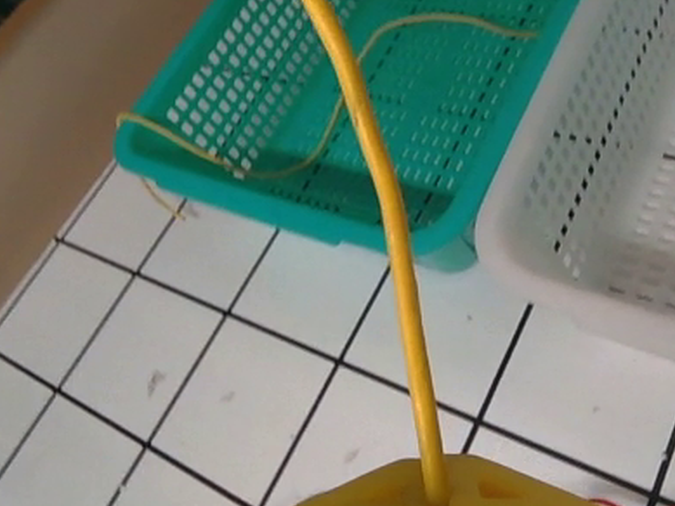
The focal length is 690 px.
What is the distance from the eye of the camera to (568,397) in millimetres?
366

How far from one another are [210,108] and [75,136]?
0.227 metres

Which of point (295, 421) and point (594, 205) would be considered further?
point (295, 421)

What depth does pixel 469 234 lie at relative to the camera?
0.334 metres

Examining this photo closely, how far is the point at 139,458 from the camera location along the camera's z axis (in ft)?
1.531

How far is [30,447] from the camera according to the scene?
50.8 cm

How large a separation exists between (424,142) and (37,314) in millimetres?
335

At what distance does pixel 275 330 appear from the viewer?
1.544 ft

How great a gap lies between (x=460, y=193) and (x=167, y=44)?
0.485m

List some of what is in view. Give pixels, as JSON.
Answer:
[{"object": "yellow cable", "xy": [370, 151]}]

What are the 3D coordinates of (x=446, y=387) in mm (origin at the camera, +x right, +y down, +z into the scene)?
(65, 79, 399)

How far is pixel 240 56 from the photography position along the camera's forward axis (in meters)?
0.514

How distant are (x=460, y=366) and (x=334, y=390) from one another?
8.2 cm

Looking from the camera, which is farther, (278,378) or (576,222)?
(278,378)

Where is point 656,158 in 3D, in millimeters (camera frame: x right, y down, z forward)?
(199, -59, 407)

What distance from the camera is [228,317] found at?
49.3 cm

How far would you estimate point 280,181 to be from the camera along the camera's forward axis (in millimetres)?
527

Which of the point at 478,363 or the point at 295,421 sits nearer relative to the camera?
the point at 478,363
